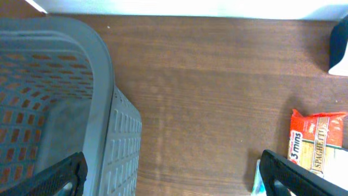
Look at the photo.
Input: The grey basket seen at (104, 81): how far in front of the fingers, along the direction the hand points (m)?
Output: 0.07 m
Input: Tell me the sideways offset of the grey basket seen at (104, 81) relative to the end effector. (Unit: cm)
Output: 6 cm to the left
